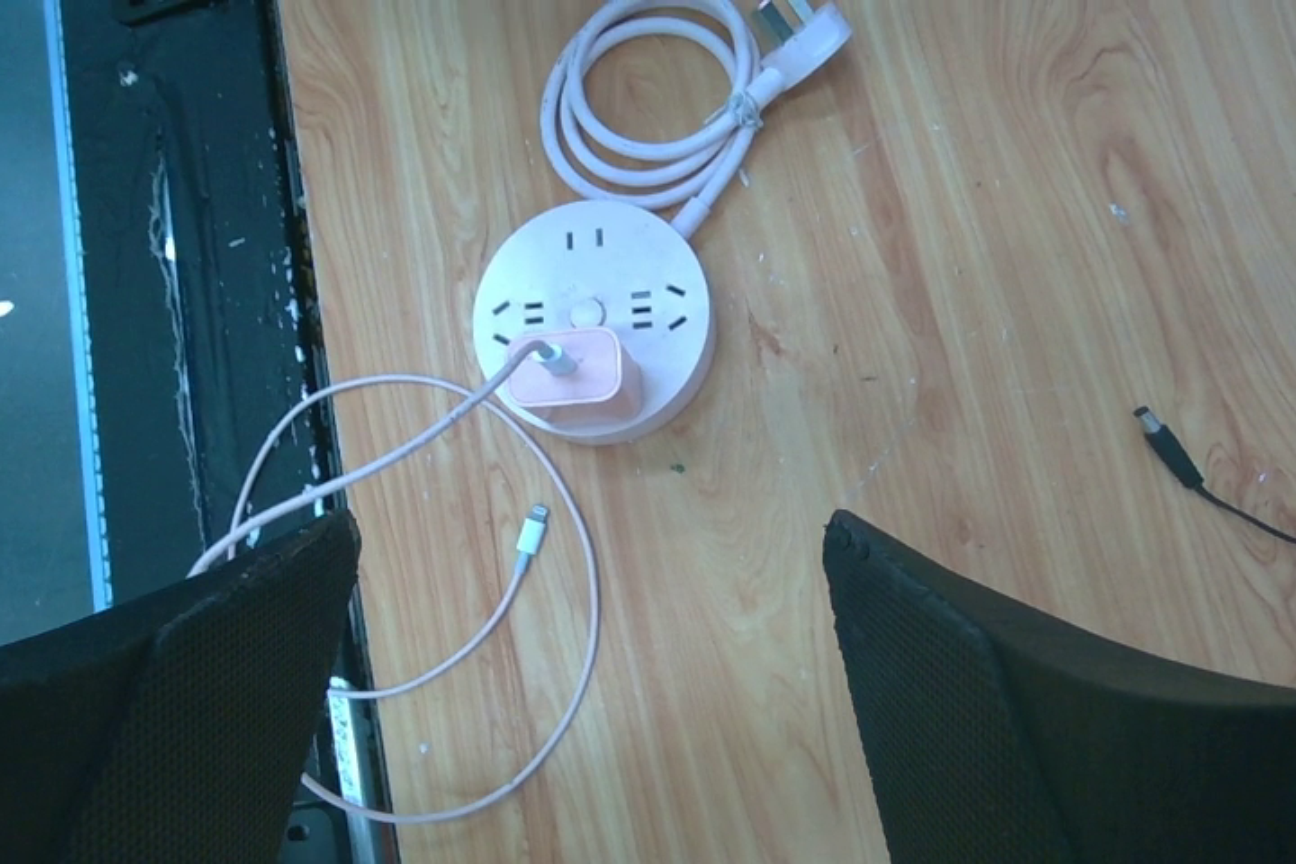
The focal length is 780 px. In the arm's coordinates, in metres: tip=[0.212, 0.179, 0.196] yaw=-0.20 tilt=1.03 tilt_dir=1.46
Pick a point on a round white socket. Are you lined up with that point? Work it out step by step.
Round white socket: at (591, 269)
Spot straight below the gripper: (673, 540)
Error right in the picture: about -0.031 m
Error up in the picture: about 0.111 m
Picture right, in the arm's axes = (cos(yaw), sin(yaw)) = (cos(-0.20), sin(-0.20)) = (0.980, -0.199)
Picture up, in the arm's axes = (-sin(yaw), cos(yaw)) = (0.199, 0.980)
Move = error right * picture right + error up * picture up = -0.031 * (0.980, -0.199) + 0.111 * (0.199, 0.980) = (-0.008, 0.115) m
New position = tip + move = (0.212, 0.179) + (-0.008, 0.115) = (0.204, 0.294) m
Length of the move = sqrt((-0.008)^2 + 0.115^2) = 0.115 m
Lined up (within 0.02 m)? 0.115 >= 0.02, so no
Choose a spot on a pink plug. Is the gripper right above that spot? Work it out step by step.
Pink plug: at (576, 387)
Spot straight below the gripper: (673, 540)
Error right in the picture: about -0.027 m
Error up in the picture: about 0.052 m
Picture right, in the arm's axes = (cos(yaw), sin(yaw)) = (cos(-0.20), sin(-0.20)) = (0.980, -0.199)
Picture up, in the arm's axes = (-sin(yaw), cos(yaw)) = (0.199, 0.980)
Move = error right * picture right + error up * picture up = -0.027 * (0.980, -0.199) + 0.052 * (0.199, 0.980) = (-0.016, 0.056) m
New position = tip + move = (0.212, 0.179) + (-0.016, 0.056) = (0.196, 0.235) m
Length of the move = sqrt((-0.016)^2 + 0.056^2) = 0.058 m
Lined up (within 0.02 m)? 0.058 >= 0.02, so no
